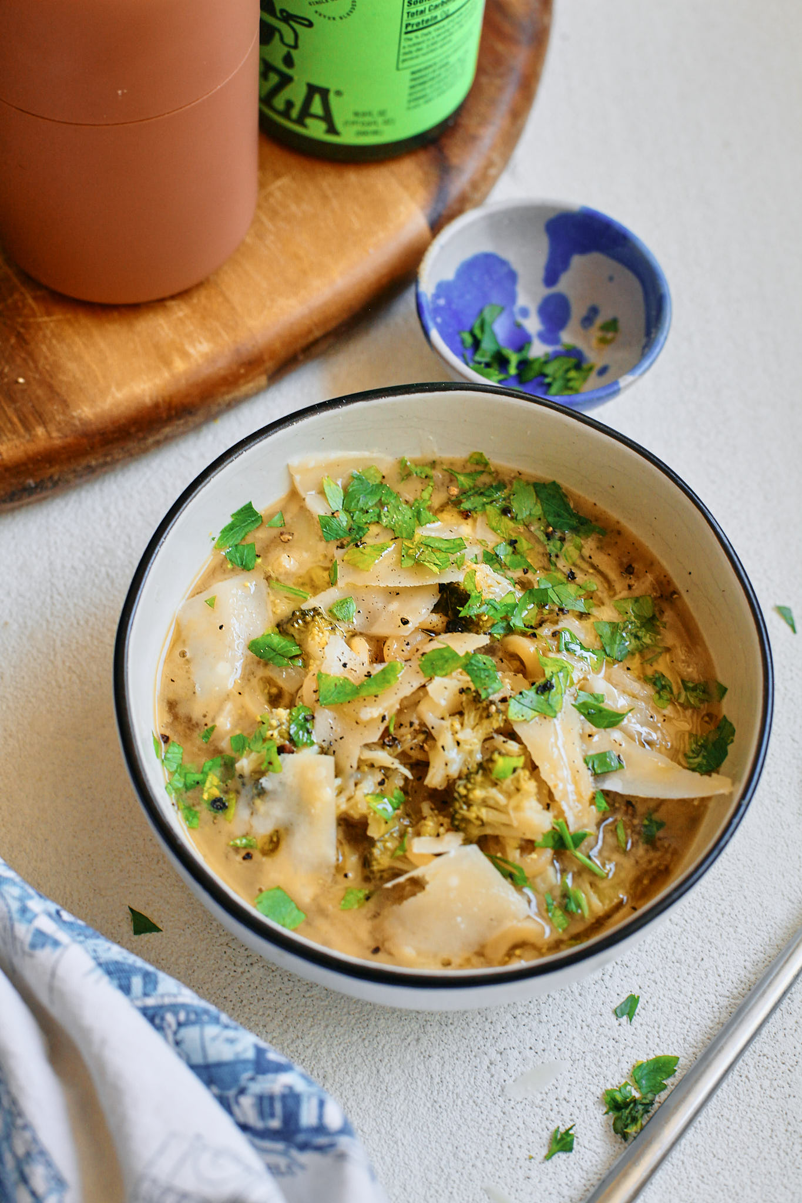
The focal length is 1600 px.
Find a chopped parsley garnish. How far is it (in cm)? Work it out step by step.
Pixel: (352, 691)
Edge pixels: (318, 694), (401, 674)
Size in the image = sqrt((401 - 318)^2 + (694 - 674)^2) = 85 px
True size ≈ 2.0 cm
Depth = focal length * true size / size in the image = 1600 * 2.0 / 85 = 37.6 cm
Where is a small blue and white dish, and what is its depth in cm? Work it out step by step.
Pixel: (545, 297)
Edge pixels: (420, 271), (667, 326)
Size in the image = sqrt((667 - 420)^2 + (326 - 271)^2) = 253 px
True size ≈ 7.8 cm
Depth = focal length * true size / size in the image = 1600 * 7.8 / 253 = 49.3 cm
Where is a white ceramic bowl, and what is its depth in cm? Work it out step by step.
Pixel: (513, 446)
Edge pixels: (124, 745), (730, 547)
Size in the image = sqrt((730 - 124)^2 + (745 - 547)^2) = 638 px
True size ≈ 15.6 cm
Depth = focal length * true size / size in the image = 1600 * 15.6 / 638 = 39.1 cm
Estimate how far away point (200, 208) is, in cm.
42.7
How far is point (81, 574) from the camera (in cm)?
44.6
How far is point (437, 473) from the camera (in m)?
0.426
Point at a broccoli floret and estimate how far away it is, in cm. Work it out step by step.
Pixel: (498, 805)
Edge pixels: (451, 799), (549, 815)
Size in the image = sqrt((549 - 451)^2 + (815 - 799)^2) = 99 px
True size ≈ 2.2 cm
Depth = focal length * true size / size in the image = 1600 * 2.2 / 99 = 35.6 cm
